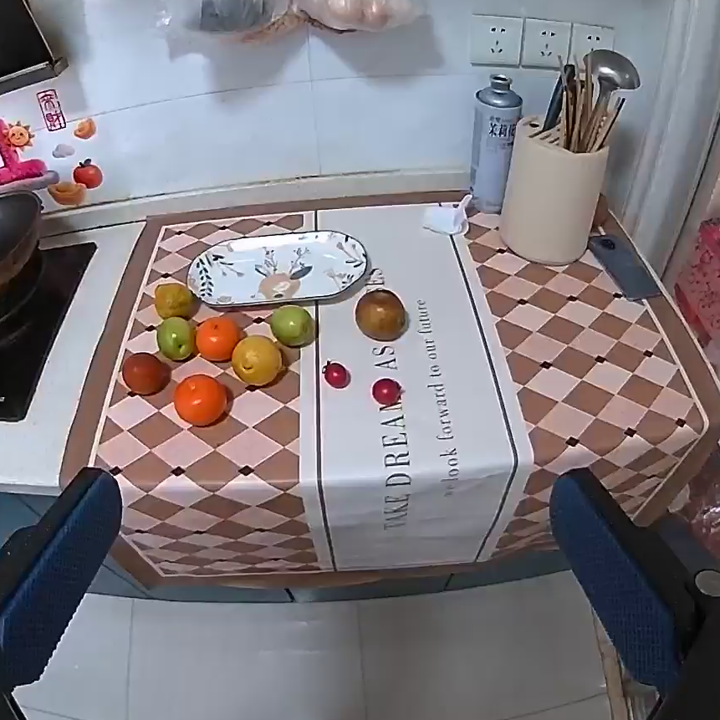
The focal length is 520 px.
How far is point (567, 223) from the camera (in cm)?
73.2
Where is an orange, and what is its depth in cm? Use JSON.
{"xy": [201, 399], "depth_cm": 61.3}
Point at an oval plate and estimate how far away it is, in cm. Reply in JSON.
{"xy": [294, 267], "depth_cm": 81.5}
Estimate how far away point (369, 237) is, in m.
0.869
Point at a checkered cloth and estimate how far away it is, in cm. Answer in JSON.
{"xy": [605, 399], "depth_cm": 60.8}
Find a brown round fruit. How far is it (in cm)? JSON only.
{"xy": [145, 373], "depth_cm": 65.4}
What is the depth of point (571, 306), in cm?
72.6
